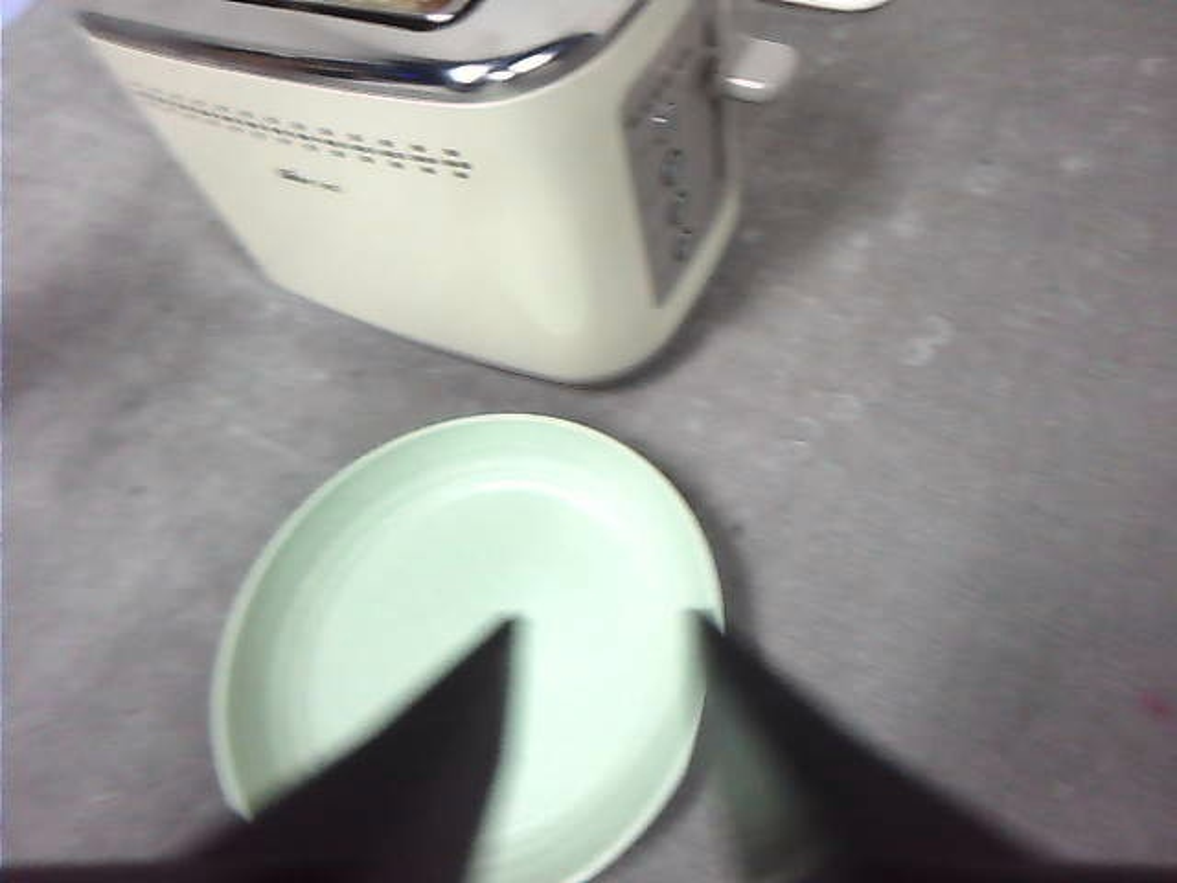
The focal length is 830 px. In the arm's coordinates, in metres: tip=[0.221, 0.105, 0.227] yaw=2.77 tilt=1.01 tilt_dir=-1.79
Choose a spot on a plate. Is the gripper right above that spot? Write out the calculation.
Plate: pixel (475, 523)
Going straight down, the gripper lands at: (738, 867)
Gap right in the image ≈ -0.103 m
Gap up in the image ≈ 0.139 m
Image right, in the arm's axes = (cos(yaw), sin(yaw)) = (cos(2.77), sin(2.77)) = (-0.932, 0.363)
Image up, in the arm's axes = (-sin(yaw), cos(yaw)) = (-0.363, -0.932)
Move = gap right * image right + gap up * image up = -0.103 * (-0.932, 0.363) + 0.139 * (-0.363, -0.932) = (0.046, -0.167) m
Target = tip + move = (0.221, 0.105) + (0.046, -0.167) = (0.267, -0.062) m
Length of the move = sqrt(0.046^2 + (-0.167)^2) = 0.173 m
Lined up (within 0.02 m)? 0.173 >= 0.02, so no
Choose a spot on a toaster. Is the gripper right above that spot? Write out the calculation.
Toaster: pixel (497, 179)
Going straight down, the gripper lands at: (738, 867)
Gap right in the image ≈ -0.050 m
Gap up in the image ≈ 0.190 m
Image right, in the arm's axes = (cos(yaw), sin(yaw)) = (cos(2.77), sin(2.77)) = (-0.932, 0.363)
Image up, in the arm's axes = (-sin(yaw), cos(yaw)) = (-0.363, -0.932)
Move = gap right * image right + gap up * image up = -0.050 * (-0.932, 0.363) + 0.190 * (-0.363, -0.932) = (-0.022, -0.195) m
Target = tip + move = (0.221, 0.105) + (-0.022, -0.195) = (0.199, -0.090) m
Length of the move = sqrt((-0.022)^2 + (-0.195)^2) = 0.196 m
Lined up (within 0.02 m)? 0.196 >= 0.02, so no
